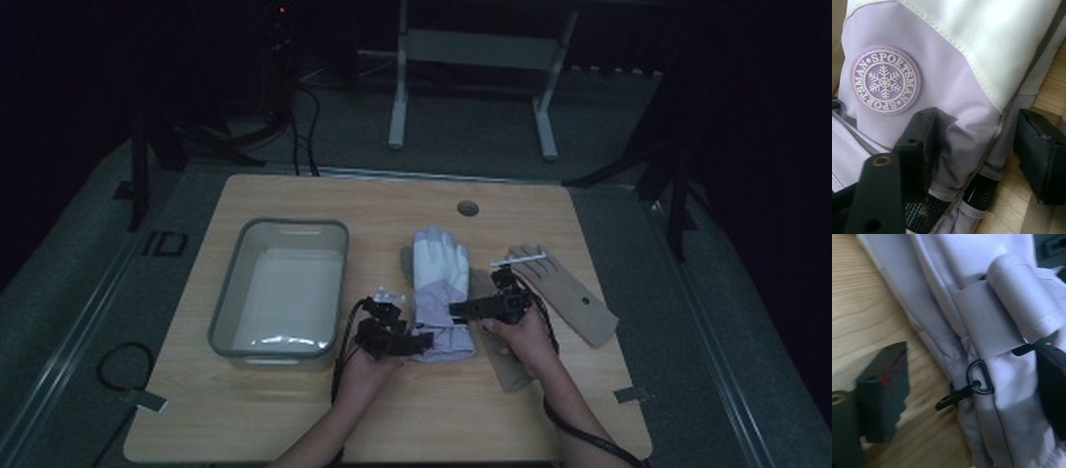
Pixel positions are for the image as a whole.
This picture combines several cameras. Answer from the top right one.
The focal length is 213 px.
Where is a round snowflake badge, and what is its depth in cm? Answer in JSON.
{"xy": [885, 81], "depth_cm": 9.4}
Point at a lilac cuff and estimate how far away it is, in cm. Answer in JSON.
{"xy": [954, 121], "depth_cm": 9.1}
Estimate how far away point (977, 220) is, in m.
0.10
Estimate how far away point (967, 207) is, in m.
0.09
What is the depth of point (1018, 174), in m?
0.10
